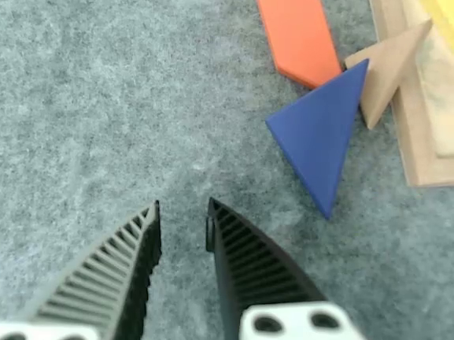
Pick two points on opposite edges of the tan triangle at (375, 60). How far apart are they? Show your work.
Actual span: about 2.1 cm
Opposite edges: (359, 51), (402, 75)
Span in the image = sqrt((402 - 359)^2 + (75 - 51)^2) = 49 px
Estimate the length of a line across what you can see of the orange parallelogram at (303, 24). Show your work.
Actual span: about 2.6 cm
Opposite edges: (267, 35), (325, 18)
Span in the image = sqrt((325 - 267)^2 + (35 - 18)^2) = 60 px
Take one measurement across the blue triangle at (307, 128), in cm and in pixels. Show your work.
Actual span: about 3.3 cm
Opposite edges: (268, 119), (349, 139)
Span in the image = sqrt((349 - 268)^2 + (139 - 119)^2) = 83 px
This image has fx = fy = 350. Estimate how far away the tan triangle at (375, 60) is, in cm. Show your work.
Distance from the camera = focal length * actual span / span in the image = 350 * 2.1 / 49 = 15.0 cm
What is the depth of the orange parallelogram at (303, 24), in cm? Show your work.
Distance from the camera = focal length * actual span / span in the image = 350 * 2.6 / 60 = 15.2 cm
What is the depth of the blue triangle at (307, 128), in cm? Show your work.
Distance from the camera = focal length * actual span / span in the image = 350 * 3.3 / 83 = 13.9 cm
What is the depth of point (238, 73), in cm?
16.4
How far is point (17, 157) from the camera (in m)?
0.160
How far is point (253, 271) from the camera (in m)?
0.093
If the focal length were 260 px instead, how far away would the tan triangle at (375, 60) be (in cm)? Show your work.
Distance from the camera = focal length * actual span / span in the image = 260 * 2.1 / 49 = 11.1 cm
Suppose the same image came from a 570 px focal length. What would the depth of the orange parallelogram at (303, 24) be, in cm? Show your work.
Distance from the camera = focal length * actual span / span in the image = 570 * 2.6 / 60 = 24.7 cm
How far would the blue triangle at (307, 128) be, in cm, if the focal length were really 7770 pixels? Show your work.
Distance from the camera = focal length * actual span / span in the image = 7770 * 3.3 / 83 = 308.9 cm
